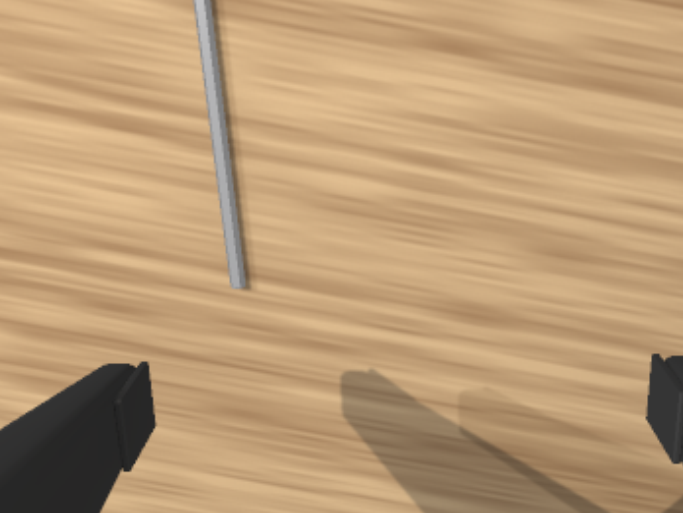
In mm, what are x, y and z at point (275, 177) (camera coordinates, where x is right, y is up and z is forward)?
(-14, 17, 180)

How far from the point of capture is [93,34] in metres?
0.17

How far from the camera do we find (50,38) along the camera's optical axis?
17.5 centimetres

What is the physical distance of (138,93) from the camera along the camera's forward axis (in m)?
0.18

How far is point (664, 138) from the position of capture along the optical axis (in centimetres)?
16.8

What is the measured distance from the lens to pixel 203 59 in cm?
17.0

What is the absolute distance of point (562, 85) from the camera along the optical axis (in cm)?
16.7

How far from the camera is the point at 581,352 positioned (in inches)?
7.32

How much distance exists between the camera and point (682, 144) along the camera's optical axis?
168mm

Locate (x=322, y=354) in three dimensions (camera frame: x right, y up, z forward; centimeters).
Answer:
(-0.4, -2.3, 19.3)

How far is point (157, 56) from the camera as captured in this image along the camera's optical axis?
0.17 metres
